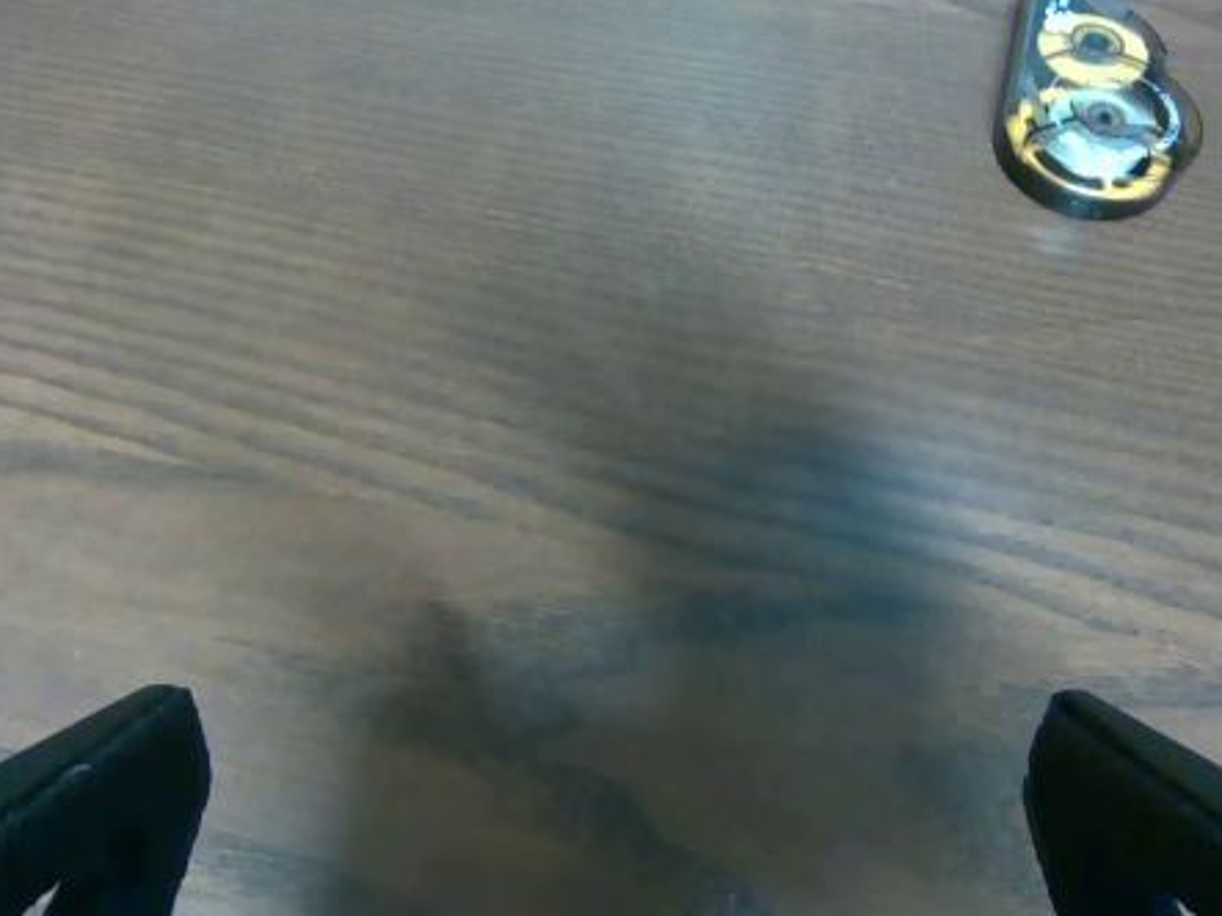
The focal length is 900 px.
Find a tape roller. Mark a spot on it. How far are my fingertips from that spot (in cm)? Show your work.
Where the fingertips would meet: pixel (602, 738), depth ≈ 9.5 cm
Tape roller: pixel (1096, 142), depth ≈ 22.3 cm
Ahead = object depth - fingertip depth = 22.3 - 9.5 = 12.8 cm
Right of the fingertips ≈ 12.2 cm
Down from the fingertips ≈ -10.4 cm
Distance = √(ahead² + right² + down²) = √(12.8² + 12.2² + (-10.4)²) = 20.5 cm
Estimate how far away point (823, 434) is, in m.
0.198
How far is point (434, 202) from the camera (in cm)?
22.9
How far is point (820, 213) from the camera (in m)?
0.226
